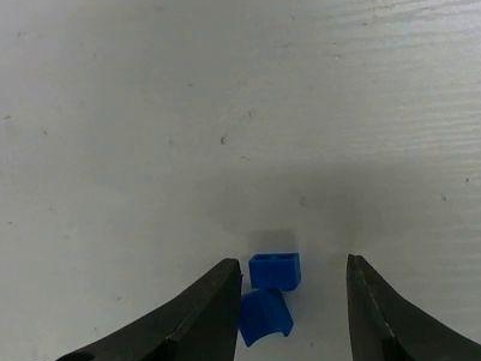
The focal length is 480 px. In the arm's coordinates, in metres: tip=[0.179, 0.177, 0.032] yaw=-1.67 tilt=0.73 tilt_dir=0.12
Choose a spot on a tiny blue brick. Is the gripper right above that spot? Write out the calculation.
Tiny blue brick: at (276, 269)
Going straight down, the gripper lands at: (298, 260)
Gap right in the picture: about -0.007 m
Gap up in the picture: about -0.003 m
Picture right, in the arm's axes = (cos(yaw), sin(yaw)) = (cos(-1.67), sin(-1.67)) = (-0.099, -0.995)
Picture up, in the arm's axes = (-sin(yaw), cos(yaw)) = (0.995, -0.099)
Move = gap right * picture right + gap up * picture up = -0.007 * (-0.099, -0.995) + (-0.003) * (0.995, -0.099) = (-0.002, 0.007) m
Goal = tip + move = (0.179, 0.177) + (-0.002, 0.007) = (0.177, 0.184) m
Length of the move = sqrt((-0.002)^2 + 0.007^2) = 0.007 m
Lined up (within 0.02 m)? 0.007 < 0.02, so yes
